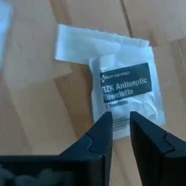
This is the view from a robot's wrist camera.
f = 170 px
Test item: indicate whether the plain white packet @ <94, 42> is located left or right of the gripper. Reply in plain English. Horizontally, the plain white packet @ <94, 42> is offset from the gripper to the left.
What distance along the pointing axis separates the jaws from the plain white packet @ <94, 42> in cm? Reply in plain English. The forward distance from the fingertips along the gripper's axis to the plain white packet @ <94, 42> is 2.0 centimetres.
